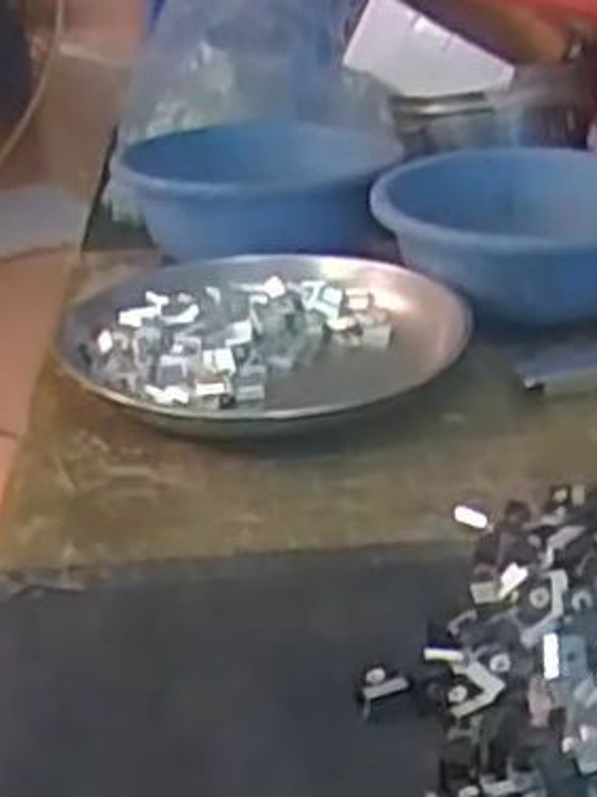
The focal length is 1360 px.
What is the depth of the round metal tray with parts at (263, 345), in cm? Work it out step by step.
Opposite edges: (55, 353), (472, 329)
Actual size ≈ 24.0 cm
Size in the image = √((472 - 55)² + (353 - 329)²) = 418 px
Distance from the camera = focal length · actual size / size in the image = 1360 · 24.0 / 418 = 78.1 cm
